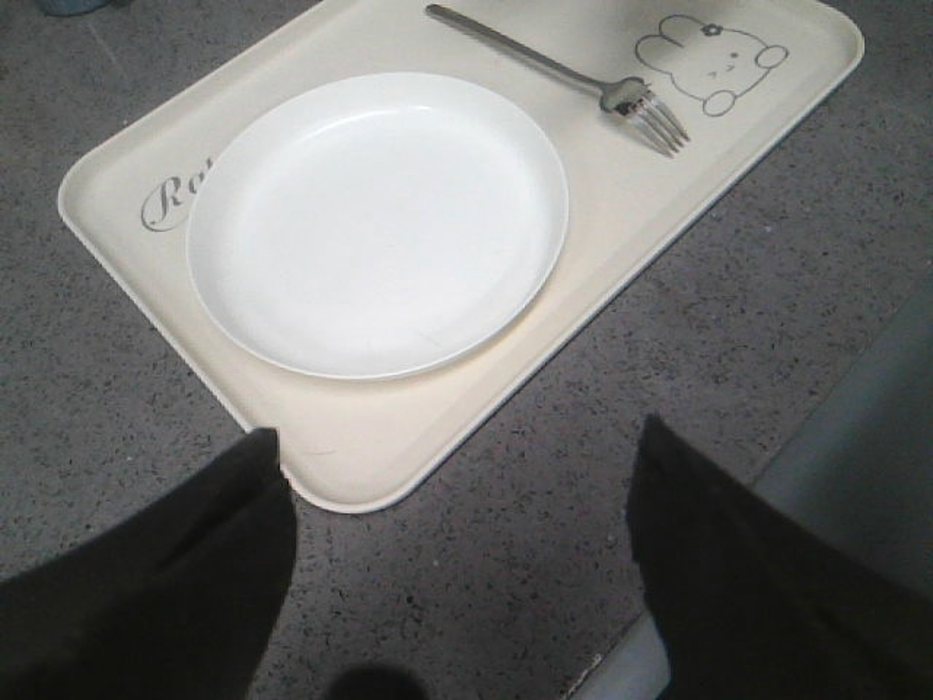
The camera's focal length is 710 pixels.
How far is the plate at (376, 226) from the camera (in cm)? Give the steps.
Real size ≈ 18.6 cm
Edges: (188, 226), (566, 226)
Size in pixels = 566 − 188 = 378 px
Distance from the camera = focal length × real size / size in pixels = 710 × 18.6 / 378 = 34.9 cm
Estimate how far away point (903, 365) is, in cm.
30.1
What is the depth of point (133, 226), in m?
0.38
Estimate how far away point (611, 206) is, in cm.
35.8
